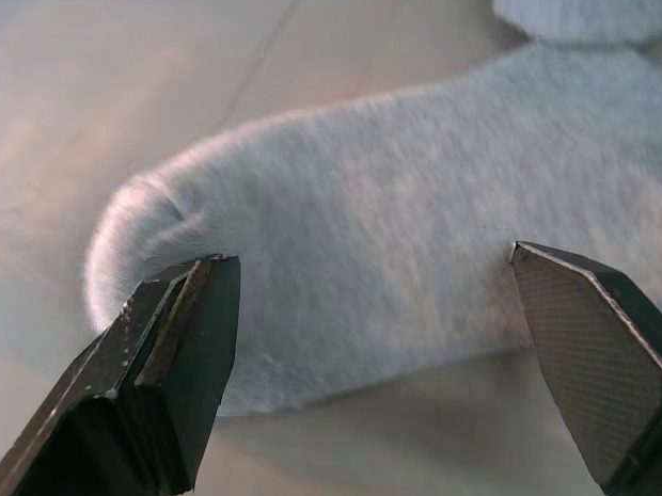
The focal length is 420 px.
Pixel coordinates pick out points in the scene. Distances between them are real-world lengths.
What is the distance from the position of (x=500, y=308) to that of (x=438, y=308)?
15mm

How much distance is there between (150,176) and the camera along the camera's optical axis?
95 mm

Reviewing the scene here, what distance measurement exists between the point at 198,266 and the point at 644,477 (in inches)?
3.15

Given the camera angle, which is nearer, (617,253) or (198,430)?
(198,430)

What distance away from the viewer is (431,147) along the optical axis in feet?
0.377

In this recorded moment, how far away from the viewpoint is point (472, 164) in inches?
4.44

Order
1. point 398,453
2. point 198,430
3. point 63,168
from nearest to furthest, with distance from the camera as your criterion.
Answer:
point 198,430 → point 398,453 → point 63,168

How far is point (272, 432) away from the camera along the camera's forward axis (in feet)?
0.324

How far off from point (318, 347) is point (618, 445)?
60mm

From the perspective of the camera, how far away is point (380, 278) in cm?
10.3

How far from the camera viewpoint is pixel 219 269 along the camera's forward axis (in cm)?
8.3

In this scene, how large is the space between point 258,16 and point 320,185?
89mm

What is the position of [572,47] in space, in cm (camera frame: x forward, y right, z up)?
(12.6, 7.4, 6.2)

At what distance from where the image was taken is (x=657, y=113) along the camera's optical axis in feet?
0.370

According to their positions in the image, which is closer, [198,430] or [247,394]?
[198,430]

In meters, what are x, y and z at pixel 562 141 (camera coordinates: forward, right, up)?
(0.115, 0.064, 0.030)

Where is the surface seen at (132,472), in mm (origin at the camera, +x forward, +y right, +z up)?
(62, -29, -33)

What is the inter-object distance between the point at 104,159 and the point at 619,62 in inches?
6.37

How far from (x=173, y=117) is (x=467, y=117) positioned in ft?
0.303

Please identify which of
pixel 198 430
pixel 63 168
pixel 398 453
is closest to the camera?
pixel 198 430

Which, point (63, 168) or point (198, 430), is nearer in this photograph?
point (198, 430)

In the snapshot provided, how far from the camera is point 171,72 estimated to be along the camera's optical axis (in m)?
0.149

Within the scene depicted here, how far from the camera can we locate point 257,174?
104 millimetres
